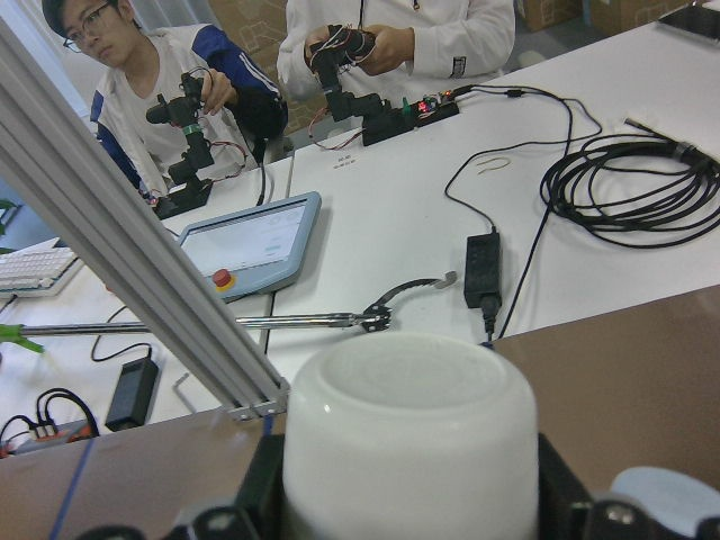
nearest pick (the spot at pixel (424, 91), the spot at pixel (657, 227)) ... spot at pixel (657, 227)
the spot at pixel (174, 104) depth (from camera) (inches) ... 42.0
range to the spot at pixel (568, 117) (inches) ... 34.0
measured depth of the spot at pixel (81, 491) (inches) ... 22.9
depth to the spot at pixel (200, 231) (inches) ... 38.8
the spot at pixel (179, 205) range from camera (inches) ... 44.3
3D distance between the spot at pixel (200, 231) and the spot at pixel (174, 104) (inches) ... 11.4
